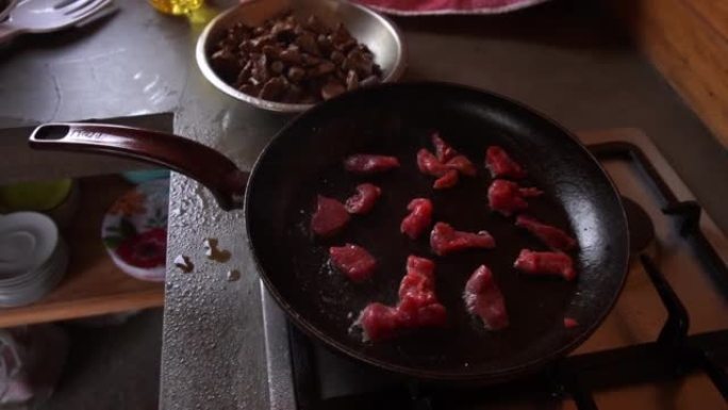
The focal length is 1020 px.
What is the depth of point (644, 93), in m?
1.005
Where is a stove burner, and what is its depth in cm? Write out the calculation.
Location: (638, 226)
Opposite edges: (630, 199), (643, 249)
Apparent size = √((643 − 630)² + (249 − 199)²) = 52 px
Physical size ≈ 4.2 cm
Depth = focal length × physical size / apparent size = 1020 × 4.2 / 52 = 82.4 cm
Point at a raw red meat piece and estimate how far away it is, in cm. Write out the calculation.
Location: (408, 305)
Opposite edges: (364, 340), (433, 280)
Apparent size = √((433 − 364)² + (340 − 280)²) = 91 px
Physical size ≈ 6.4 cm
Depth = focal length × physical size / apparent size = 1020 × 6.4 / 91 = 71.7 cm
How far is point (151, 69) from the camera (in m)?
1.010
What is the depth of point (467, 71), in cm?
101.8
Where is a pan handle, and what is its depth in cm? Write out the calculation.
Location: (150, 152)
Opposite edges: (37, 127), (246, 180)
Apparent size = √((246 − 37)² + (180 − 127)²) = 216 px
Physical size ≈ 16.2 cm
Depth = focal length × physical size / apparent size = 1020 × 16.2 / 216 = 76.5 cm
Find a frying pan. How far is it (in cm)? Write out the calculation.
Location: (379, 228)
Opposite edges: (38, 130), (622, 275)
Apparent size = √((622 − 38)² + (275 − 130)²) = 602 px
Physical size ≈ 45.9 cm
Depth = focal length × physical size / apparent size = 1020 × 45.9 / 602 = 77.8 cm
